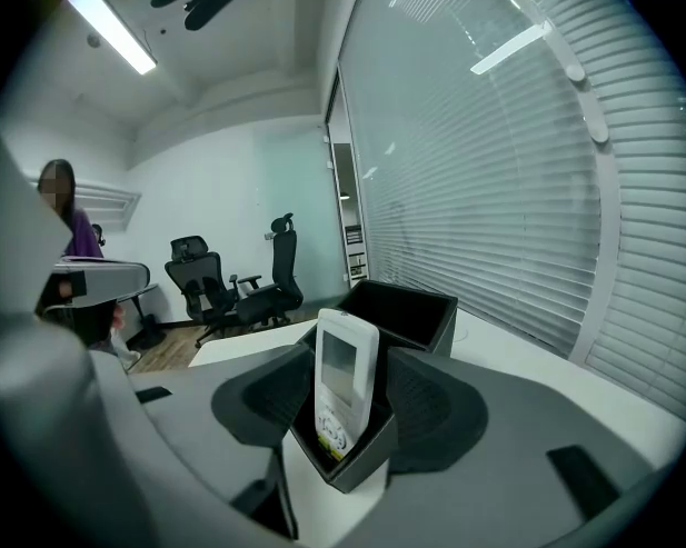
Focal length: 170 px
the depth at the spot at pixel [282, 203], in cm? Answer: about 184.9 centimetres
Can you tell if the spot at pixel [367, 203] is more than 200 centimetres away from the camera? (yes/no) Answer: no
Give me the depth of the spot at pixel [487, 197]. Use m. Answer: about 0.291 metres
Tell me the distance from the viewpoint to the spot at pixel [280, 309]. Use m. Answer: about 1.341 metres
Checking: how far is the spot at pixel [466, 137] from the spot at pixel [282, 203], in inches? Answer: about 76.3 inches
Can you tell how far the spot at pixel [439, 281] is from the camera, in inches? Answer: about 20.9 inches
